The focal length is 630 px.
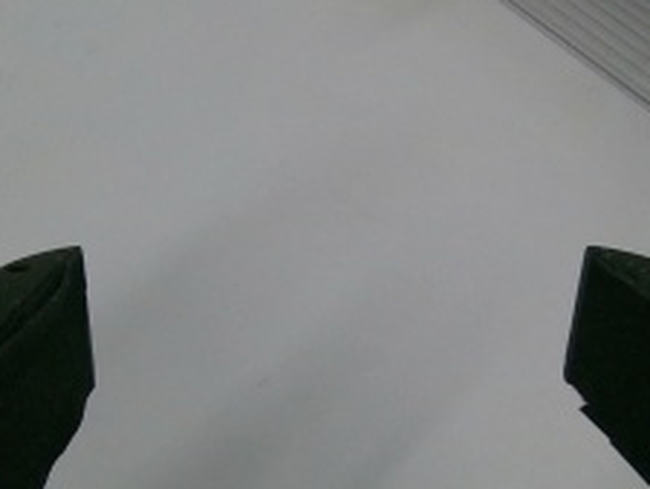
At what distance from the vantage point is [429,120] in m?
0.278

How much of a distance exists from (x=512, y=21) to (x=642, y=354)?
27.0cm

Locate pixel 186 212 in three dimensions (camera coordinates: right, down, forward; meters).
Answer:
(-0.052, -0.012, 0.233)

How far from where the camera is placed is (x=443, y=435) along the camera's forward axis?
0.678 ft

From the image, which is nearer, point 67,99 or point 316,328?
point 316,328

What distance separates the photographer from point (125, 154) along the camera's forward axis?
24.2cm

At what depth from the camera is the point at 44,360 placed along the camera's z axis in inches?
3.13

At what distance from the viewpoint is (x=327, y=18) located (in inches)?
11.82

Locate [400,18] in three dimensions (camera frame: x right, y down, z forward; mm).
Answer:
(35, -107, 308)

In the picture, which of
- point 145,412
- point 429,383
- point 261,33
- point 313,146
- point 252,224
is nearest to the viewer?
point 145,412

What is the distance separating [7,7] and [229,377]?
0.635ft

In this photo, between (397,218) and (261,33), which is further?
(261,33)

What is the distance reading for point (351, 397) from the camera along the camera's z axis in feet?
0.681

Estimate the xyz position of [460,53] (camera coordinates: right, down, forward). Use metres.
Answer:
(0.063, -0.089, 0.303)

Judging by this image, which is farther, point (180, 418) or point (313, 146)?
point (313, 146)

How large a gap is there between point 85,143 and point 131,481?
0.428 ft

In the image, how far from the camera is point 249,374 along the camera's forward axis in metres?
0.205

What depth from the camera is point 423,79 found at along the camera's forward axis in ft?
0.953

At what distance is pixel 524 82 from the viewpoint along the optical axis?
30.1 centimetres

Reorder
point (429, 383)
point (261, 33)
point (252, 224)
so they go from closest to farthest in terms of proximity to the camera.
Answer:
1. point (429, 383)
2. point (252, 224)
3. point (261, 33)

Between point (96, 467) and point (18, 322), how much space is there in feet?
0.410

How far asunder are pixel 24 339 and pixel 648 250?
9.92 inches

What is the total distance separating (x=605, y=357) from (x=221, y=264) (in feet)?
0.502
